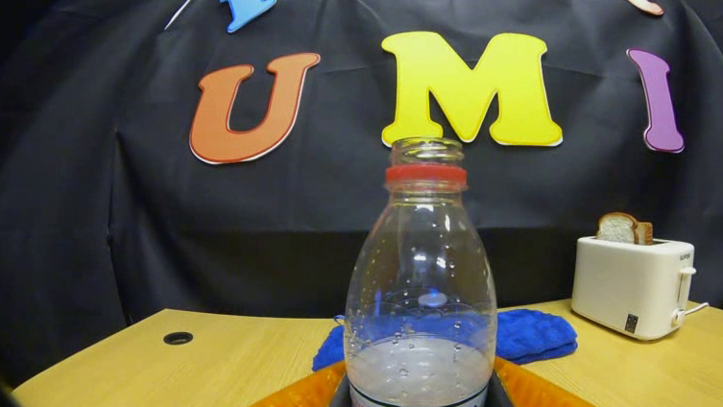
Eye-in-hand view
How much more depth does the spot at [318, 253] have than the spot at [444, 367], in centimetres? Roughly is fine. Spell it out. Answer: forty-three centimetres
If I'm looking through this camera, how far away is the spot at [278, 97], in centimetres? Roughly is fine. Spell it out. Answer: fifty-eight centimetres
How far back from the lens is the spot at [410, 143], in centimetres? Roughly is fine. Spell it out. Answer: ten centimetres
Tell me the distance between the spot at [410, 143] and the spot at [278, 97]. Use centimetres. Roughly is fine. Spell it out. Answer: fifty-six centimetres
The spot at [165, 252] — depth, in centimetres? Roughly is fine. Spell it out. Answer: fifty-eight centimetres
Please report the distance between the lens and the spot at [569, 84]. Use centimetres. Roughly is fine. Spell it out. Answer: forty-seven centimetres
